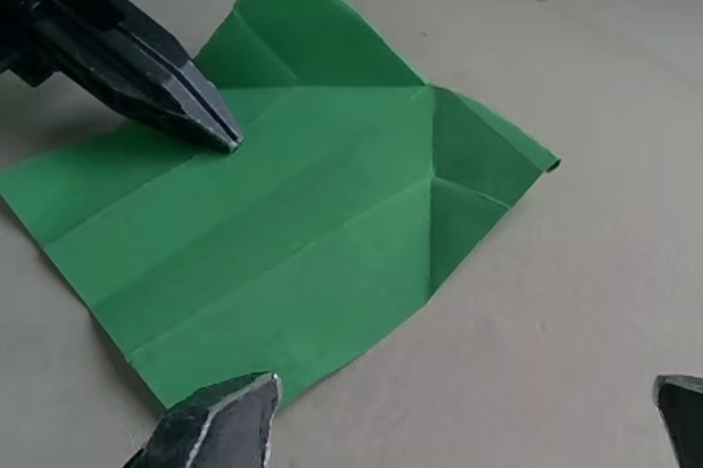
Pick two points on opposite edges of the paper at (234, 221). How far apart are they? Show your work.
True size ≈ 14.4 cm
Edge pixels: (104, 325), (418, 75)
Size in pixels = √((418 - 104)² + (325 - 75)²) = 401 px
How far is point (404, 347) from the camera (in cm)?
18.3
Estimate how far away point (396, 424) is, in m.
0.17
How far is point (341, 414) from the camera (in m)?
0.17
